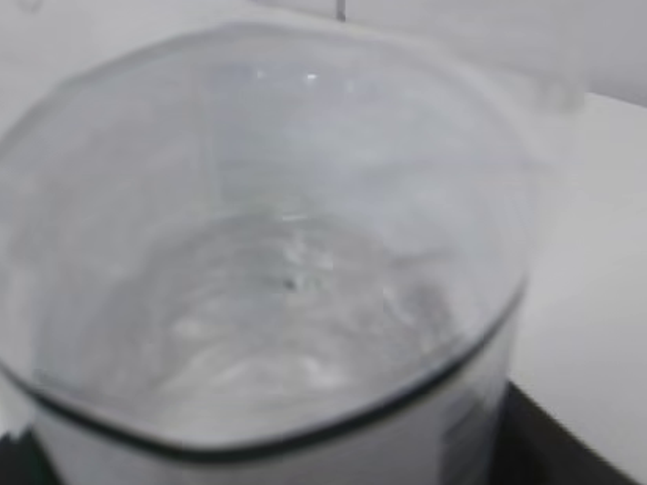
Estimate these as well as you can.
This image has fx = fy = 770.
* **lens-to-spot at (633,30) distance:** 356 millimeters
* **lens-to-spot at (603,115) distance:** 355 millimeters
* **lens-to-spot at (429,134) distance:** 347 millimeters
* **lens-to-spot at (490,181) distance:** 326 millimeters
